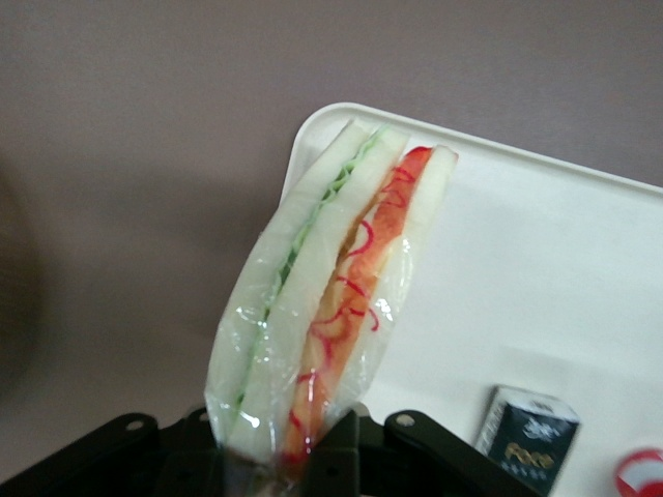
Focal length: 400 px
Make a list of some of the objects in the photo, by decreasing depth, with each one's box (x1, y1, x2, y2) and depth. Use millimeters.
- dark green small box: [475, 386, 580, 496], 288 mm
- white tray: [284, 104, 663, 497], 284 mm

